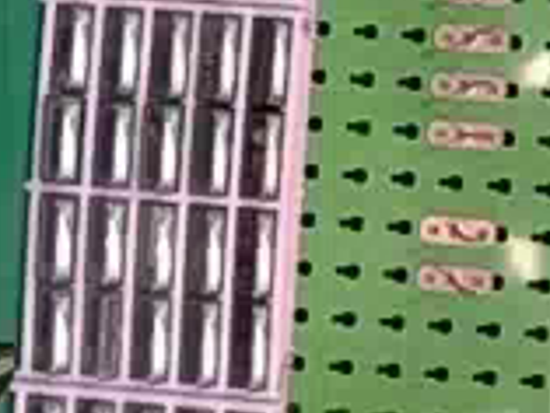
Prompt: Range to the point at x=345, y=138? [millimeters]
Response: 780 millimeters

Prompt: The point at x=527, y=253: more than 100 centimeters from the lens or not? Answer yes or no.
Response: no

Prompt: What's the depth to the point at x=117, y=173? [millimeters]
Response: 655 millimeters

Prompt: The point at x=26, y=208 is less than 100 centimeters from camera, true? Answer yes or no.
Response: yes

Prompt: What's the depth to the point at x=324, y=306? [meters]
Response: 0.799 meters

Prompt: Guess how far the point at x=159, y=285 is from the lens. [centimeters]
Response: 66.1 centimeters

